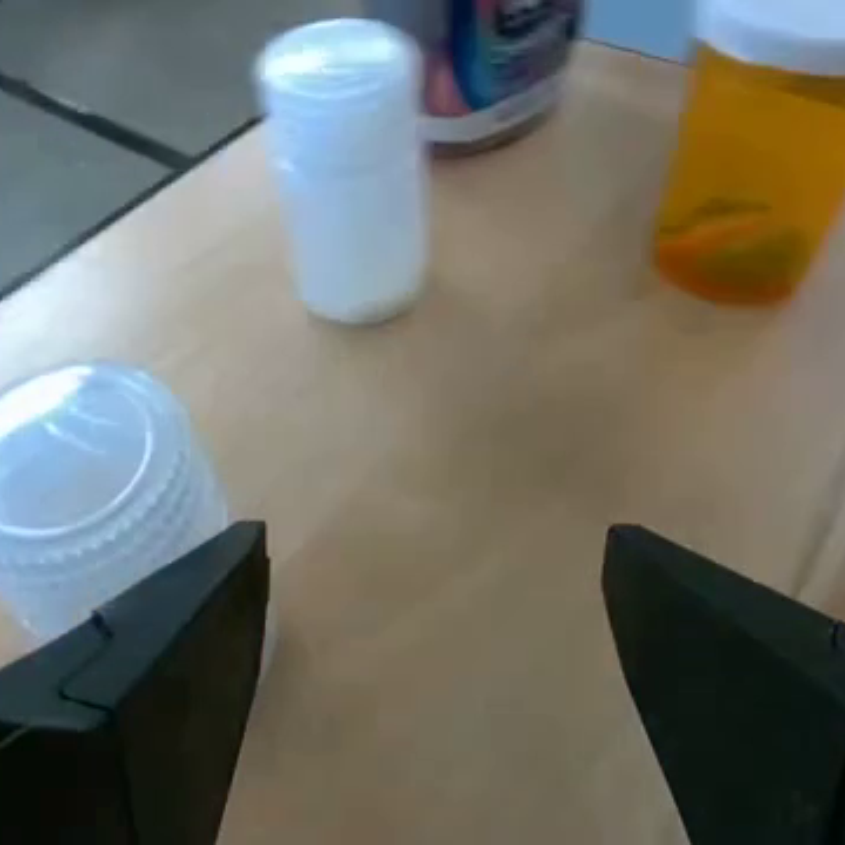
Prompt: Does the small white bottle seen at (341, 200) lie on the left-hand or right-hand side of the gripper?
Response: left

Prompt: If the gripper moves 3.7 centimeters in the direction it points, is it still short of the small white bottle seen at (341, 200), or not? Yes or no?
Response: yes

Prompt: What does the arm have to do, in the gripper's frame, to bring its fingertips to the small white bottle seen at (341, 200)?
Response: 1.9 centimeters left, 4.6 centimeters up and 7.6 centimeters forward

